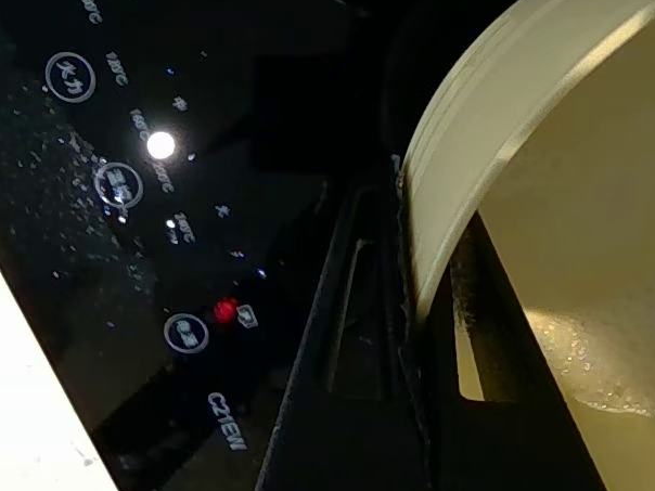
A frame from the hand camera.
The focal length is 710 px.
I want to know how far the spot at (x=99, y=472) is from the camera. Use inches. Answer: 8in
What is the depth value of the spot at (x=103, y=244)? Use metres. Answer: 0.18m
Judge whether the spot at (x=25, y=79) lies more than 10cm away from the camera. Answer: yes
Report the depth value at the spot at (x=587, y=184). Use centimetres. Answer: 16cm
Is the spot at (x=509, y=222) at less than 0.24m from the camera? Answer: yes
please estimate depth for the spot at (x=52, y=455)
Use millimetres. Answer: 206mm
